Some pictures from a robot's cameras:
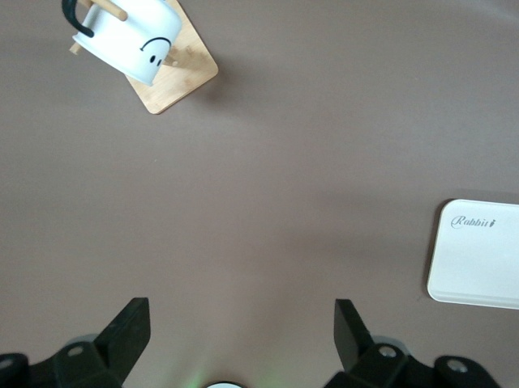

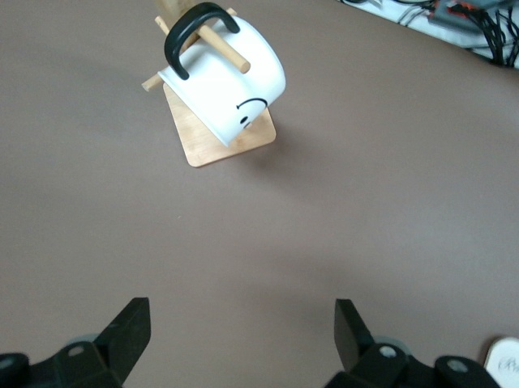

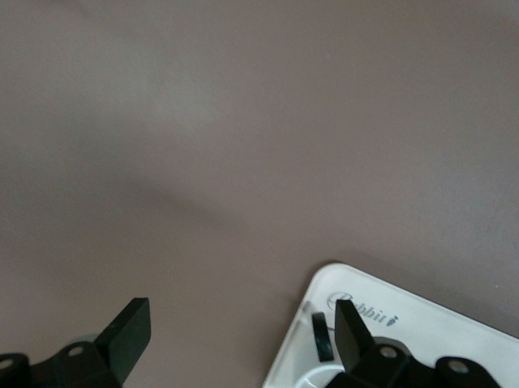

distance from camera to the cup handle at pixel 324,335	33 cm
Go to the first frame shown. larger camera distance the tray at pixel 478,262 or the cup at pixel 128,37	the tray
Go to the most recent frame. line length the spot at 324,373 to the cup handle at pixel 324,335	10 cm
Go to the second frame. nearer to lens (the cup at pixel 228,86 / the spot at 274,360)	the cup at pixel 228,86
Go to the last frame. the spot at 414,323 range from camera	38 cm
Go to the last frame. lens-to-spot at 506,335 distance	37 cm
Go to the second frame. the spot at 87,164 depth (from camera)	55 cm
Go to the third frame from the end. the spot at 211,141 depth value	63 cm
